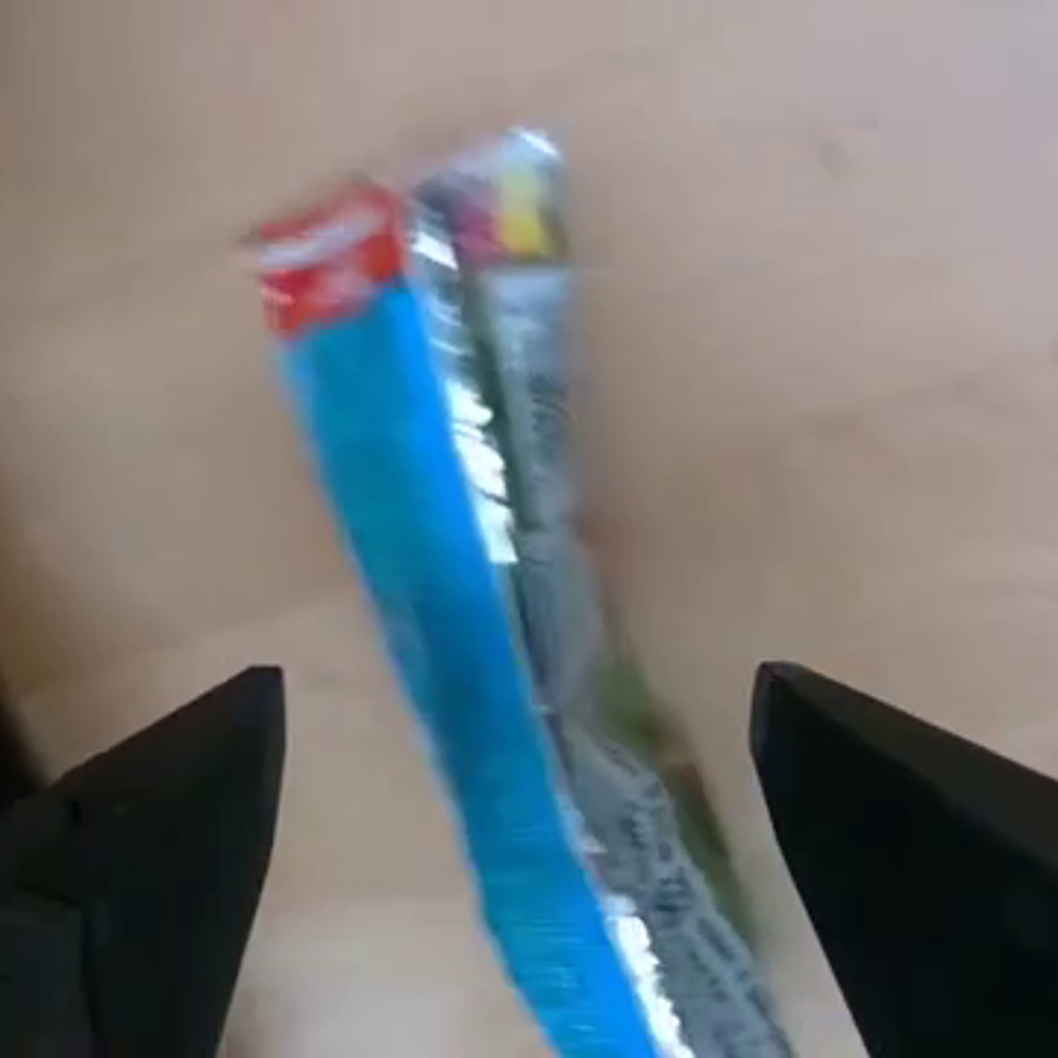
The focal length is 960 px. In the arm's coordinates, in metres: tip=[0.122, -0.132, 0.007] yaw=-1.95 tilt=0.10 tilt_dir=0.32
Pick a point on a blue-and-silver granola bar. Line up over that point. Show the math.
Blue-and-silver granola bar: pixel (462, 559)
Spot straight below the gripper: (488, 705)
Offset right in the image ≈ -0.003 m
Offset up in the image ≈ 0.017 m
Image right, in the arm's axes = (cos(yaw), sin(yaw)) = (cos(-1.95), sin(-1.95)) = (-0.370, -0.929)
Image up, in the arm's axes = (-sin(yaw), cos(yaw)) = (0.929, -0.370)
Move = offset right × image right + offset up × image up = -0.003 × (-0.370, -0.929) + 0.017 × (0.929, -0.370) = (0.017, -0.004) m
New position = tip + move = (0.122, -0.132) + (0.017, -0.004) = (0.139, -0.136) m
Distance to move = √(0.017² + (-0.004)²) = 0.017 m
Lined up before the move (within 0.02 m)? 0.017 < 0.02, so yes
